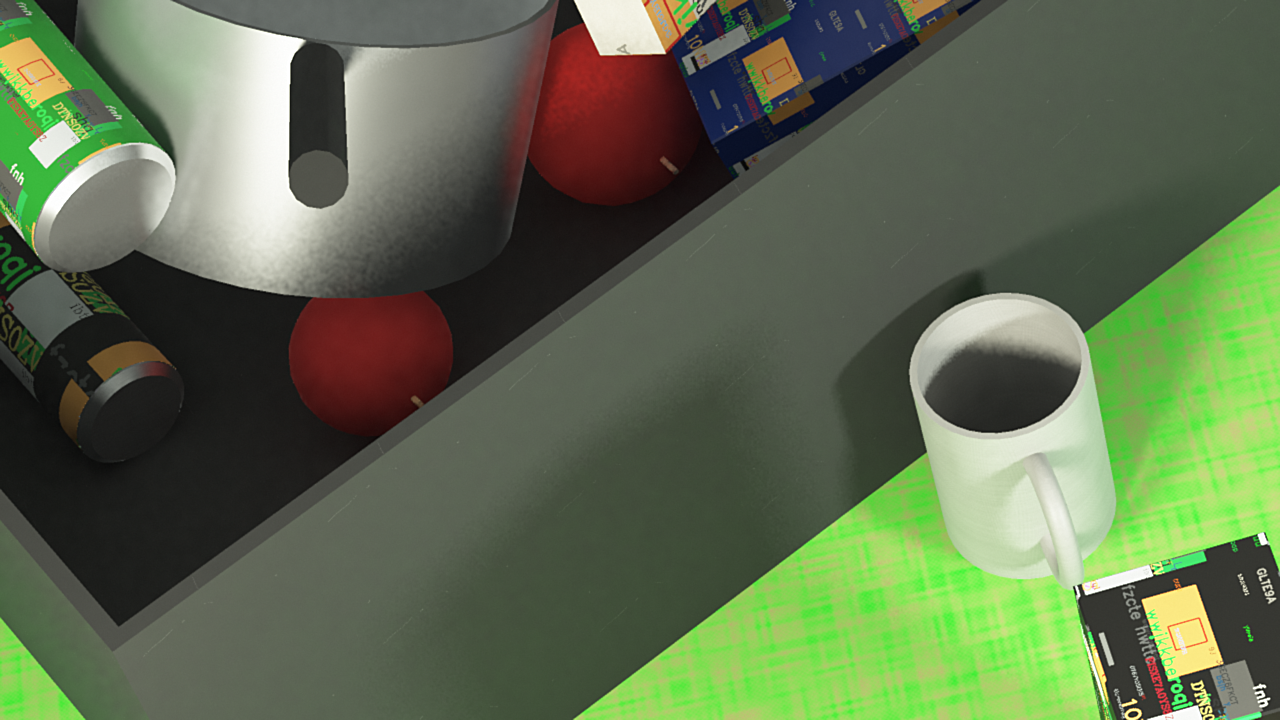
- What's the camera's distance to the mug seen at (x=1027, y=474), in m? A rough figure will do.
- around 1.7 meters
- What's the range from the camera to the pot seen at (x=402, y=125), in m? A rough figure will do.
- around 1.7 meters
- depth from camera for the spot at (x=387, y=303)
(Unit: m) A rough figure will do.
- around 1.8 meters
- How far does the camera sit from the spot at (x=566, y=552), in m? A rough figure will do.
- around 1.7 meters
- camera to the spot at (x=959, y=385) distance pls
(Unit: m) A rough figure will do.
- around 1.7 meters
- Give the depth of the spot at (x=379, y=196) relative to the camera. (Unit: m) A rough figure will do.
- around 1.7 meters
- depth from camera for the spot at (x=349, y=72)
(Unit: m) A rough figure will do.
- around 1.7 meters
- What's the camera depth reading for the spot at (x=649, y=142), in m? A rough figure will do.
- around 1.8 meters
